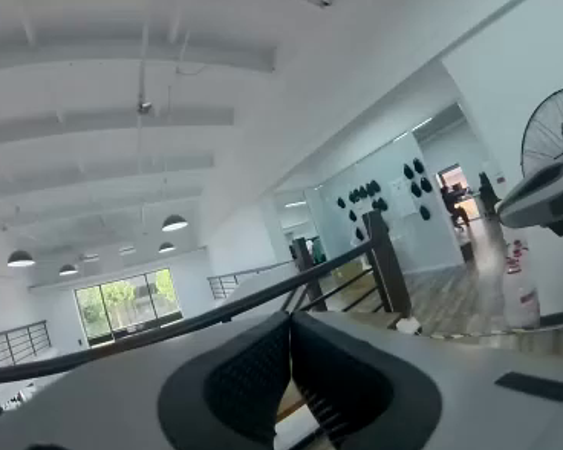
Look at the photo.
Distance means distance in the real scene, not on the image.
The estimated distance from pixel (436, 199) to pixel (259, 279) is 3.00m.
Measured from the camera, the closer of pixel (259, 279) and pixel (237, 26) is pixel (237, 26).
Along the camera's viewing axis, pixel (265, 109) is 3.18m out.
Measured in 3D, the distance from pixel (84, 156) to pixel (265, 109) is 3.35m.
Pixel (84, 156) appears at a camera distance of 3.31m.
